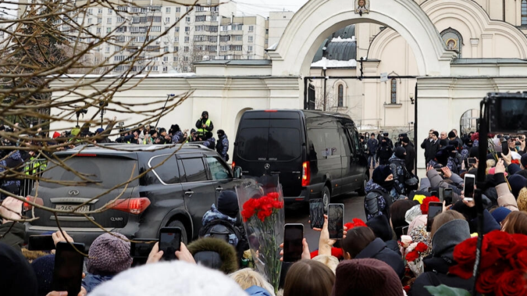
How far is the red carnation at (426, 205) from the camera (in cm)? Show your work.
Edge pixels: (421, 213), (438, 197)
Physical span ~ 25.7 cm
Span in pixels = sqrt((438 - 421)**2 + (213 - 197)**2) = 23 px
Focal length ~ 590 px
Distance from the camera = focal length * physical span / span in pixels = 590 * 25.7 / 23 = 659.3 cm
